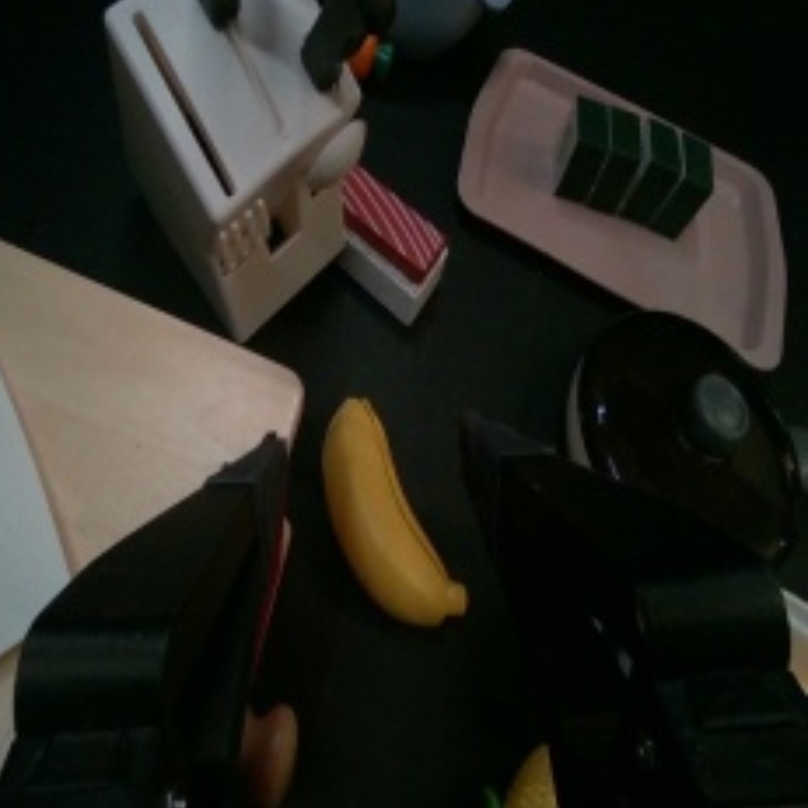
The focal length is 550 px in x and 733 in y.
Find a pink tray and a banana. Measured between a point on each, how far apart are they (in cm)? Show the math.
Pink tray: pixel (711, 267), depth ≈ 37.8 cm
Banana: pixel (390, 519), depth ≈ 23.9 cm
Difference in the image plane ≈ 25.3 cm
Depth difference = 37.8 − 23.9 = 13.9 cm
Straight-line distance = √(difference in the image plane² + depth difference²) = √(25.3² + 13.9²) = 28.9 cm
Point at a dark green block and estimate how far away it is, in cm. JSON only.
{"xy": [641, 162], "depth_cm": 35.1}
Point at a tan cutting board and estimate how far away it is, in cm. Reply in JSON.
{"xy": [54, 442], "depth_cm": 14.4}
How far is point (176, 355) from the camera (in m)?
0.159
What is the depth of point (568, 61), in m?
0.452
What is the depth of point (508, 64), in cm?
42.7
